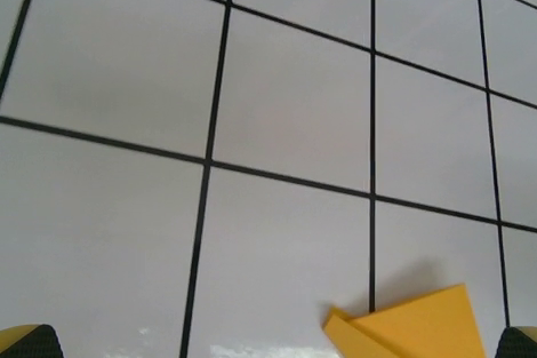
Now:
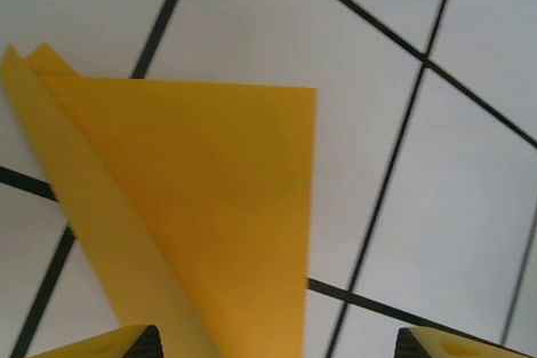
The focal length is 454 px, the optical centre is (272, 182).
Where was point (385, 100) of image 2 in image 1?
[487, 257]
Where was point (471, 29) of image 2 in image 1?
[516, 190]
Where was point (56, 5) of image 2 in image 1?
[330, 284]
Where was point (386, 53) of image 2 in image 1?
[477, 229]
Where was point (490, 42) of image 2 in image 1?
[531, 191]
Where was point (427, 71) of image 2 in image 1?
[503, 228]
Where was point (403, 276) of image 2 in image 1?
out of view
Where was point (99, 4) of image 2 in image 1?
[345, 274]
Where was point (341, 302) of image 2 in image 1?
out of view
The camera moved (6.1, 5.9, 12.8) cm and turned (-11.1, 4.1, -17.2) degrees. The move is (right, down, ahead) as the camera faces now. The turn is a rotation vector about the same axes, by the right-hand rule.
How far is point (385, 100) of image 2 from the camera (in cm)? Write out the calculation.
Match in image 1: (487, 257)
Lens distortion: small
Corrected for the turn = (487, 257) rotated by (11.1, -4.1, 17.2) degrees = (427, 221)
Parallax in y = 221 - 100 = 121 px
Pixels from centre = 221 - 182 = 39 px
Depth = (focal length · move down - pixels from centre · move ahead) / parallax = (454 · 5.9 - 39 · 12.8) / 121 = (2678.6 - 499.2) / 121 = 2179.4 / 121 = 18.0 cm
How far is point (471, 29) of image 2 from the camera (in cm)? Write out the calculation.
Match in image 1: (516, 190)
Lens distortion: small
Corrected for the turn = (516, 190) rotated by (11.1, -4.1, 17.2) degrees = (476, 169)
Parallax in y = 169 - 29 = 140 px
Pixels from centre = 169 - 182 = -13 px
Depth = (focal length · move down - pixels from centre · move ahead) / parallax = (454 · 5.9 - (-13) · 12.8) / 140 = (2678.6 - (-166.4)) / 140 = 2845 / 140 = 20.3 cm
